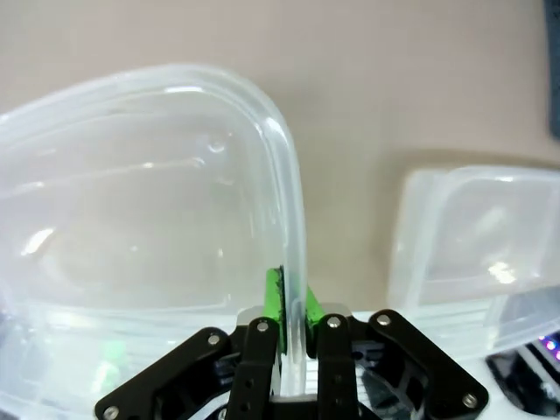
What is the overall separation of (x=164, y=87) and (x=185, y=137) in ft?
0.176

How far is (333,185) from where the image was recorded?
0.318m

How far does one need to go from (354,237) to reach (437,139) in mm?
141

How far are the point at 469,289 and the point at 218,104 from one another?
1.275ft

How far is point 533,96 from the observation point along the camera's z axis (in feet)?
0.945

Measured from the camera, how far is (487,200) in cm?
33.4

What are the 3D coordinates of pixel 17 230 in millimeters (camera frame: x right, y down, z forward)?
(-327, 17, 301)

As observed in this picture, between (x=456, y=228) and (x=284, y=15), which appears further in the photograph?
(x=456, y=228)

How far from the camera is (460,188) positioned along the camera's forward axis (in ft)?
1.069

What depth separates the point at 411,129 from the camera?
0.301 meters

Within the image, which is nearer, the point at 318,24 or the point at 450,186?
the point at 318,24

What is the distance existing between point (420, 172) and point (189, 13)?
11.23 inches

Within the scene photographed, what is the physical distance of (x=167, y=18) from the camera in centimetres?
25.1

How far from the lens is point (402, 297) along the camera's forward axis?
1.223 feet

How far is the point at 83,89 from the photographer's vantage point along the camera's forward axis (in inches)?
10.25

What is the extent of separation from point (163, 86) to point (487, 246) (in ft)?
1.383

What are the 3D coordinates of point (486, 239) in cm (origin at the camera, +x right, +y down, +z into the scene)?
(26.6, 2.9, 35.2)

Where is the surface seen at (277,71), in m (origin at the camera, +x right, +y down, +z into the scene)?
(-0.002, -0.135, 0.276)

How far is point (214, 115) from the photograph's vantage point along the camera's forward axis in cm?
26.7

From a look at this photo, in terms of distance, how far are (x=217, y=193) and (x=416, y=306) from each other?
28.8 centimetres

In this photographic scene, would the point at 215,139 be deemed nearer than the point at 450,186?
Yes
